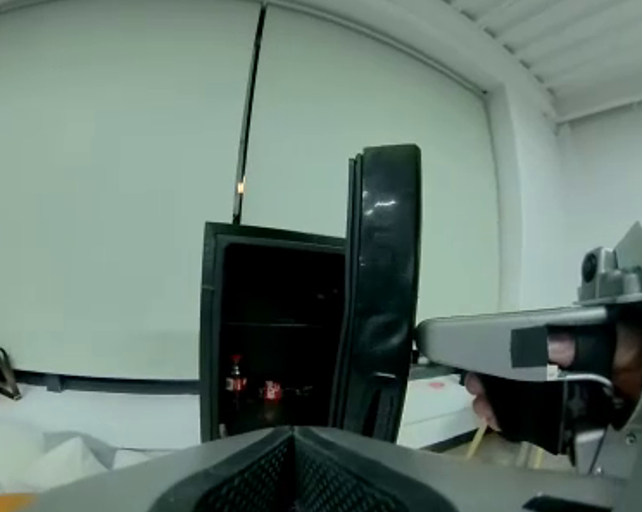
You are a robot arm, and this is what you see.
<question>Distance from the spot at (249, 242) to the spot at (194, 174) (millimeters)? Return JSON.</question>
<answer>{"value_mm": 789}</answer>
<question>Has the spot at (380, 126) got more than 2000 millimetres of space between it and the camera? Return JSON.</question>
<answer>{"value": false}</answer>
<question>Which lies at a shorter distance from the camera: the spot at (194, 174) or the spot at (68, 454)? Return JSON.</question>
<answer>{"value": "spot at (68, 454)"}</answer>
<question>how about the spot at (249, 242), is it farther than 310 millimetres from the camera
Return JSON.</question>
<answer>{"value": true}</answer>
